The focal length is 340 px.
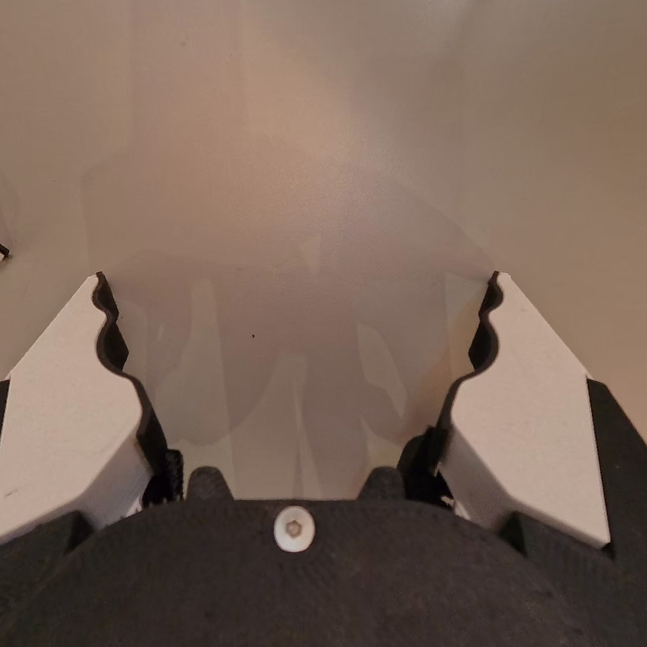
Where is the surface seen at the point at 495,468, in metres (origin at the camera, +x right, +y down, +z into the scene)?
(0.030, 0.025, 0.066)

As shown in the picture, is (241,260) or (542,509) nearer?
(542,509)

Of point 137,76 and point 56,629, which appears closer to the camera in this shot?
point 56,629

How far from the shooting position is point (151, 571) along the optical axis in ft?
0.154

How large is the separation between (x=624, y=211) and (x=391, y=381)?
120 mm

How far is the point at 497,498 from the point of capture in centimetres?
6.4

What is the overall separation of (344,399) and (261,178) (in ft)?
0.323

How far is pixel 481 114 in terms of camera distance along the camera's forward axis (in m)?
0.148

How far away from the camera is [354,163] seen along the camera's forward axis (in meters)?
0.144

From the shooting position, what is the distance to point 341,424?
0.138 metres

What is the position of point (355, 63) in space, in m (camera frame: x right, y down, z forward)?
(0.014, -0.118, 0.147)

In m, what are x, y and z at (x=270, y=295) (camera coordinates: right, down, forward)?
(-0.022, -0.012, 0.139)

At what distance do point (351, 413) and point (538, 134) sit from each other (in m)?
0.143

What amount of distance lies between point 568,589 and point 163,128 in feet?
0.596

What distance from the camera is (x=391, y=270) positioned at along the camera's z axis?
14.3 cm

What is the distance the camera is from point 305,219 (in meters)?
0.142

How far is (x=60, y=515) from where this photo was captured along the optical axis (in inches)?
2.16

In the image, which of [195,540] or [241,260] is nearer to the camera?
[195,540]

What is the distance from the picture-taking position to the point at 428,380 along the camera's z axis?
14.2cm

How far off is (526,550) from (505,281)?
0.085 meters

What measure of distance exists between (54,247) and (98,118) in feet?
0.198
